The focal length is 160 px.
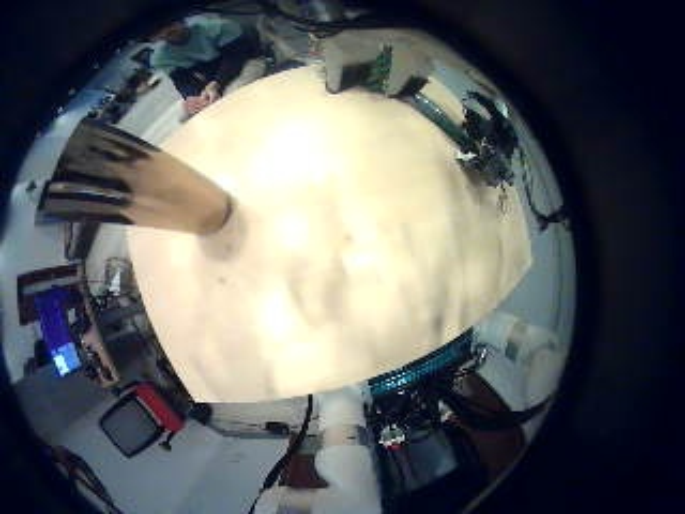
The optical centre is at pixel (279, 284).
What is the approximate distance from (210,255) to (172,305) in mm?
169

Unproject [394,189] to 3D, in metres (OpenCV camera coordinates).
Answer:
(0.193, -0.165, 0.214)

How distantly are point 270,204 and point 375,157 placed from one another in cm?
21.3

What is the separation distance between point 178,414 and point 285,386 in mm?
1350

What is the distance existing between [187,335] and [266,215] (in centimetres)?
32.6

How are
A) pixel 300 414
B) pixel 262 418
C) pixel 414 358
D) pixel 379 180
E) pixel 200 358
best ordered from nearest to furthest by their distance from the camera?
pixel 379 180
pixel 414 358
pixel 200 358
pixel 300 414
pixel 262 418

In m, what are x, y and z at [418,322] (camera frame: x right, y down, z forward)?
(0.249, 0.069, 0.235)

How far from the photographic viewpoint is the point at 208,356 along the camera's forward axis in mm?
337

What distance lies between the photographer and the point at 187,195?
0.550 feet

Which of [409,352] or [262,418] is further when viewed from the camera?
[262,418]

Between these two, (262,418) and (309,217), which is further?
(262,418)

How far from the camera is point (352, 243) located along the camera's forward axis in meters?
0.244

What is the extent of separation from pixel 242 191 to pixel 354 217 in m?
0.204

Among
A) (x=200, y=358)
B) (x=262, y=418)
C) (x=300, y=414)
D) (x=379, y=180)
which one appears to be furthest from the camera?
(x=262, y=418)

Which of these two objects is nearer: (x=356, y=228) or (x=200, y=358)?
(x=356, y=228)

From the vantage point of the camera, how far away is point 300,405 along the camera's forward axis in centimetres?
104.9

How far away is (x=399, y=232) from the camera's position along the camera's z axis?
0.736 ft

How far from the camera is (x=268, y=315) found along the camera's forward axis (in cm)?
29.1

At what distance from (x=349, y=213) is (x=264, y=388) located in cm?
39.2

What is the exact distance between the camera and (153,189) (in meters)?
0.119

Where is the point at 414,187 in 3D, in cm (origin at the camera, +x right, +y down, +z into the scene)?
(23.4, -17.5, 20.4)

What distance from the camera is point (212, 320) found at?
1.045ft

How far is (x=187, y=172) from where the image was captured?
15.8 centimetres
